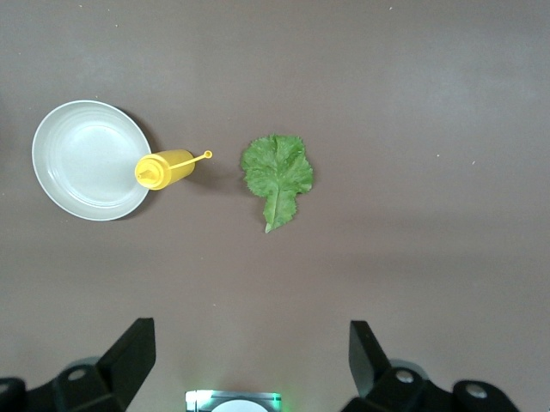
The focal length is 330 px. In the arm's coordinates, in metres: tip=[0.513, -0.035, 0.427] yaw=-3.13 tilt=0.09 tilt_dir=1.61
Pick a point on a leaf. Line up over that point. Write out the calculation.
Leaf: pixel (278, 169)
Where the gripper would land: (267, 193)
Gap right in the picture ≈ 0.017 m
Gap up in the picture ≈ 0.041 m
Picture right, in the arm's axes = (cos(yaw), sin(yaw)) = (cos(-3.13), sin(-3.13)) = (-1.000, -0.012)
Picture up, in the arm's axes = (-sin(yaw), cos(yaw)) = (0.012, -1.000)
Move = gap right · picture right + gap up · picture up = 0.017 · (-1.000, -0.012) + 0.041 · (0.012, -1.000) = (-0.017, -0.041) m
Target = tip + move = (0.513, -0.035) + (-0.017, -0.041) = (0.496, -0.076) m
Length of the move = √((-0.017)² + (-0.041)²) = 0.044 m
Already lined up (within 0.02 m)? 0.044 ≥ 0.02, so no
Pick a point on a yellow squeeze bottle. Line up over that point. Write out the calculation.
Yellow squeeze bottle: pixel (159, 169)
Where the gripper would land: (267, 193)
Gap right in the picture ≈ -0.135 m
Gap up in the picture ≈ 0.056 m
Picture right, in the arm's axes = (cos(yaw), sin(yaw)) = (cos(-3.13), sin(-3.13)) = (-1.000, -0.012)
Picture up, in the arm's axes = (-sin(yaw), cos(yaw)) = (0.012, -1.000)
Move = gap right · picture right + gap up · picture up = -0.135 · (-1.000, -0.012) + 0.056 · (0.012, -1.000) = (0.136, -0.054) m
Target = tip + move = (0.513, -0.035) + (0.136, -0.054) = (0.649, -0.089) m
Length of the move = √(0.136² + (-0.054)²) = 0.146 m
Already lined up (within 0.02 m)? 0.146 ≥ 0.02, so no
